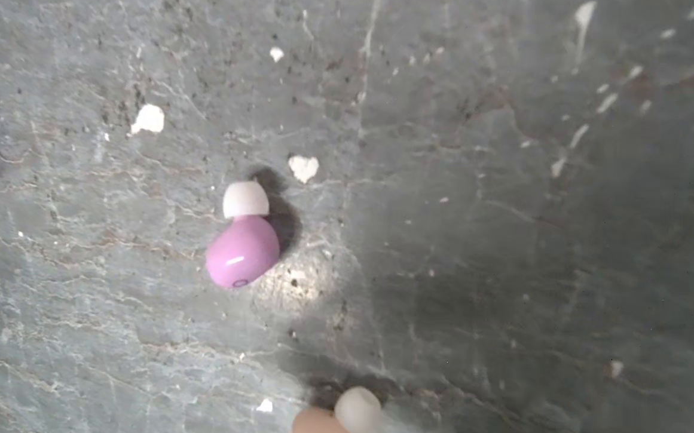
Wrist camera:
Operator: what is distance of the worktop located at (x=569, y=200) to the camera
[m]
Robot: I'd estimate 0.091 metres.
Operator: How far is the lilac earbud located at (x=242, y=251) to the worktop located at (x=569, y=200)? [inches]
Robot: That's roughly 3.0 inches.
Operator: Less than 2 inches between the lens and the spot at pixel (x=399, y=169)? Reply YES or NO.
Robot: NO
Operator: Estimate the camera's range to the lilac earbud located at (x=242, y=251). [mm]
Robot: That's 101 millimetres.
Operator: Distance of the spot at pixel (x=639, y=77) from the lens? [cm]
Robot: About 8.4 centimetres.
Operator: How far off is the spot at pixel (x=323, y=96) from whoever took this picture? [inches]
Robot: Looks like 4.0 inches.
